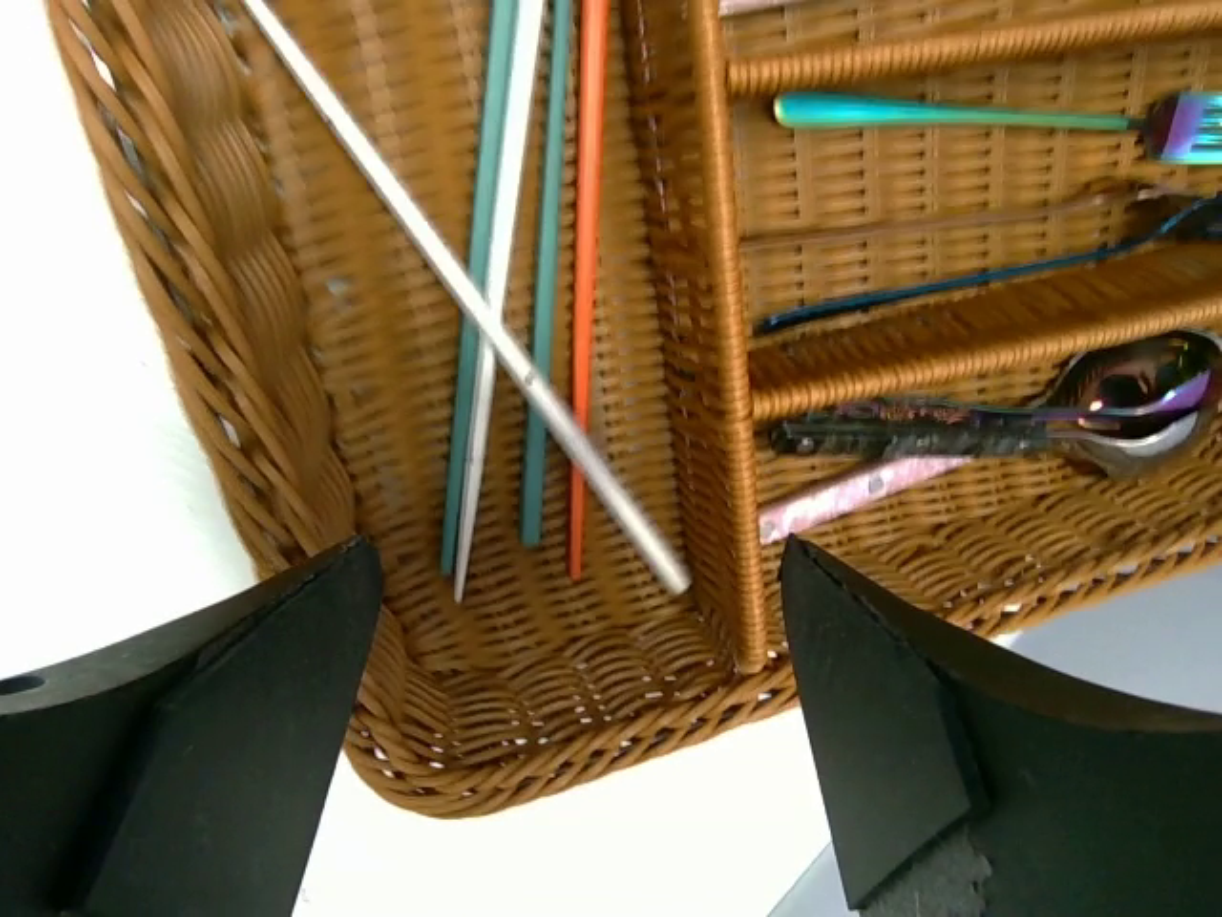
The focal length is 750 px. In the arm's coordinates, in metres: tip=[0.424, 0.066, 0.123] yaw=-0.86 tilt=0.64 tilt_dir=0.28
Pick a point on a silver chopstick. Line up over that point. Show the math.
Silver chopstick: pixel (480, 316)
Where the gripper would land: (498, 426)
Error right in the picture ≈ -0.006 m
Error up in the picture ≈ 0.036 m
Picture right, in the arm's axes = (cos(yaw), sin(yaw)) = (cos(-0.86), sin(-0.86)) = (0.652, -0.758)
Picture up, in the arm's axes = (-sin(yaw), cos(yaw)) = (0.758, 0.652)
Move = error right · picture right + error up · picture up = -0.006 · (0.652, -0.758) + 0.036 · (0.758, 0.652) = (0.023, 0.028) m
Goal = tip + move = (0.424, 0.066) + (0.023, 0.028) = (0.447, 0.094) m
Distance to move = √(0.023² + 0.028²) = 0.036 m
Lined up before the move (within 0.02 m)? 0.036 ≥ 0.02, so no
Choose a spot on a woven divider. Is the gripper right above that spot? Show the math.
Woven divider: pixel (705, 287)
Where the gripper would land: (498, 426)
Error right in the picture ≈ 0.050 m
Error up in the picture ≈ 0.046 m
Picture right, in the arm's axes = (cos(yaw), sin(yaw)) = (cos(-0.86), sin(-0.86)) = (0.652, -0.758)
Picture up, in the arm's axes = (-sin(yaw), cos(yaw)) = (0.758, 0.652)
Move = error right · picture right + error up · picture up = 0.050 · (0.652, -0.758) + 0.046 · (0.758, 0.652) = (0.067, -0.008) m
Goal = tip + move = (0.424, 0.066) + (0.067, -0.008) = (0.491, 0.058) m
Distance to move = √(0.067² + (-0.008)²) = 0.067 m
Lined up (within 0.02 m)? 0.067 ≥ 0.02, so no
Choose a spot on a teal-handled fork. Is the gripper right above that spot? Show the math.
Teal-handled fork: pixel (955, 115)
Where the gripper would land: (498, 426)
Error right in the picture ≈ 0.155 m
Error up in the picture ≈ 0.099 m
Picture right, in the arm's axes = (cos(yaw), sin(yaw)) = (cos(-0.86), sin(-0.86)) = (0.652, -0.758)
Picture up, in the arm's axes = (-sin(yaw), cos(yaw)) = (0.758, 0.652)
Move = error right · picture right + error up · picture up = 0.155 · (0.652, -0.758) + 0.099 · (0.758, 0.652) = (0.176, -0.053) m
Goal = tip + move = (0.424, 0.066) + (0.176, -0.053) = (0.600, 0.013) m
Distance to move = √(0.176² + (-0.053)²) = 0.184 m
Lined up (within 0.02 m)? 0.184 ≥ 0.02, so no
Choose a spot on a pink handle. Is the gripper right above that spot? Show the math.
Pink handle: pixel (860, 493)
Where the gripper would land: (498, 426)
Error right in the picture ≈ 0.133 m
Error up in the picture ≈ -0.033 m
Picture right, in the arm's axes = (cos(yaw), sin(yaw)) = (cos(-0.86), sin(-0.86)) = (0.652, -0.758)
Picture up, in the arm's axes = (-sin(yaw), cos(yaw)) = (0.758, 0.652)
Move = error right · picture right + error up · picture up = 0.133 · (0.652, -0.758) + (-0.033) · (0.758, 0.652) = (0.062, -0.122) m
Goal = tip + move = (0.424, 0.066) + (0.062, -0.122) = (0.486, -0.056) m
Distance to move = √(0.062² + (-0.122)²) = 0.137 m
Lined up (within 0.02 m)? 0.137 ≥ 0.02, so no
